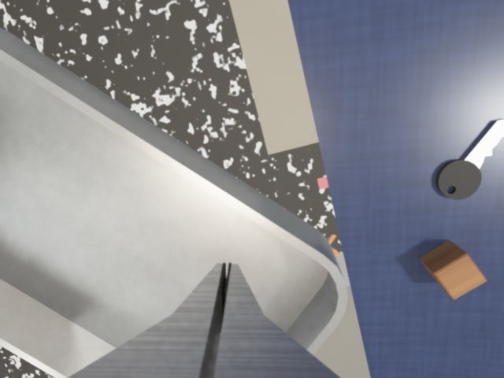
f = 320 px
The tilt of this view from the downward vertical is 14°.
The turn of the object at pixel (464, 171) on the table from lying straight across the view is 66°.
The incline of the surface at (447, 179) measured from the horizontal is 0°.
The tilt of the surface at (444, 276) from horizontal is 0°.
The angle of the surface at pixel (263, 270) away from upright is 90°.
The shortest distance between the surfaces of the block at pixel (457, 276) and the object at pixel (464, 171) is 2 centimeters.
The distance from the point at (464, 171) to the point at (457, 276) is 5 centimeters.
